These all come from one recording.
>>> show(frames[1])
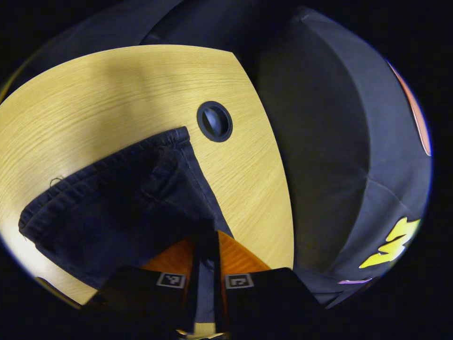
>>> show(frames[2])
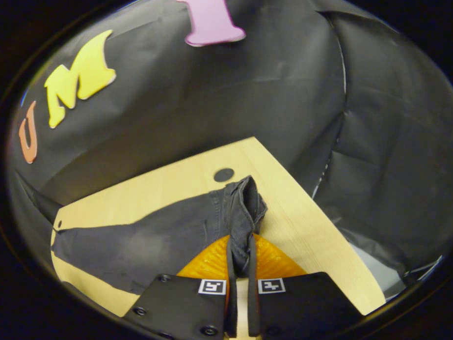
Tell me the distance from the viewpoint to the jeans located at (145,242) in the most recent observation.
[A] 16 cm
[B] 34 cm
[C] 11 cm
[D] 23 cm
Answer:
D
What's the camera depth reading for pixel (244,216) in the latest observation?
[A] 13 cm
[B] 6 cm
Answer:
A
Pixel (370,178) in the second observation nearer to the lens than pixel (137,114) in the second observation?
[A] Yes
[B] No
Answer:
B
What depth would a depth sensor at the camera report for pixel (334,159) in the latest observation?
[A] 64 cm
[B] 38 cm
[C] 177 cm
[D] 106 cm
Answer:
A
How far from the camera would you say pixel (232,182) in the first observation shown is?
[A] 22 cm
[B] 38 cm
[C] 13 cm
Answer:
A
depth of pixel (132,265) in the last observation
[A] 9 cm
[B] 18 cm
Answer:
B
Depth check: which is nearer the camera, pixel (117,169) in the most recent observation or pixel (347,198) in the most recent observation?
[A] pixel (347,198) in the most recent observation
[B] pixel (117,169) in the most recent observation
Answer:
B
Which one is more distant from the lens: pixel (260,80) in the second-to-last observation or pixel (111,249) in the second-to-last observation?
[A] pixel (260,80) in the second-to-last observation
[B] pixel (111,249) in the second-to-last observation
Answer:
A
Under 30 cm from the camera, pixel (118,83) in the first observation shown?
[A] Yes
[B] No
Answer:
A
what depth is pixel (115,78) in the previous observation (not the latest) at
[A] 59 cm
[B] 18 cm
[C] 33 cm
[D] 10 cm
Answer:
D
